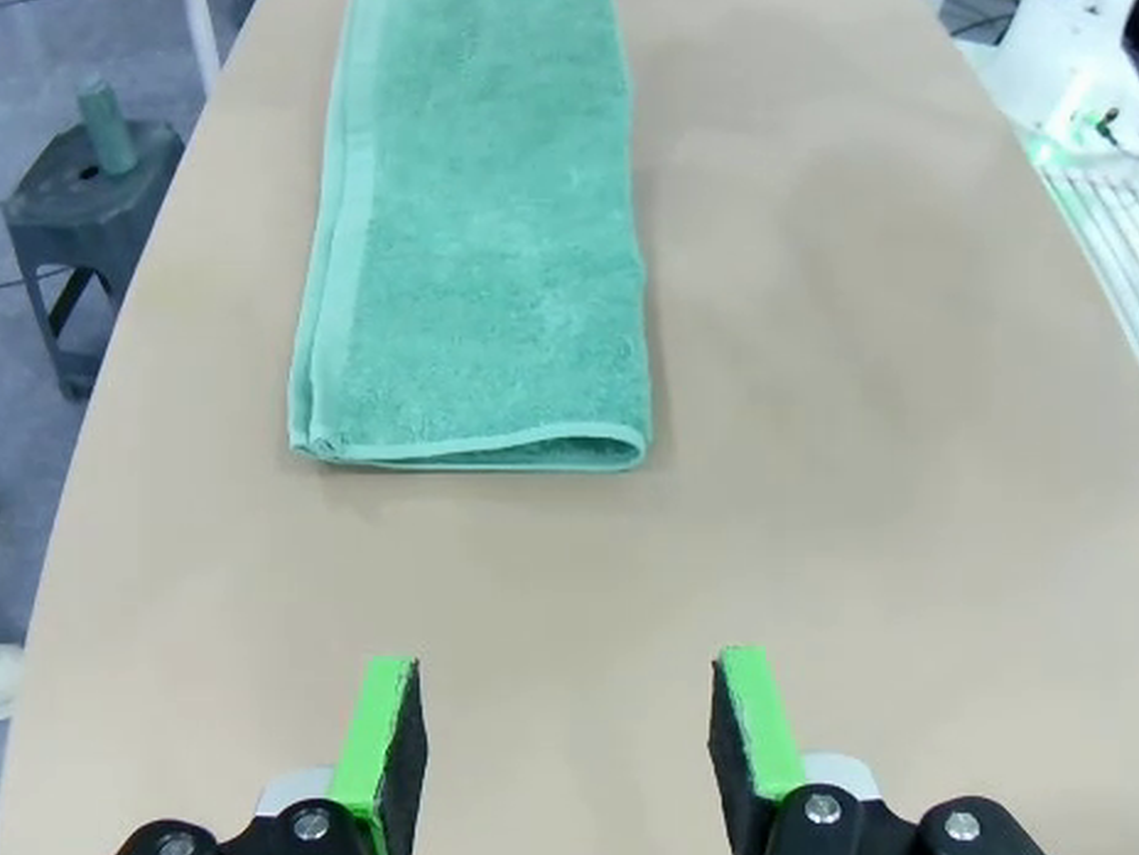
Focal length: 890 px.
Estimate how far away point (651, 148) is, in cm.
54.5
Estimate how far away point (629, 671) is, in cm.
35.5
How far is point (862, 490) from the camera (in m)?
0.408
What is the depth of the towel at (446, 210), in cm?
51.1
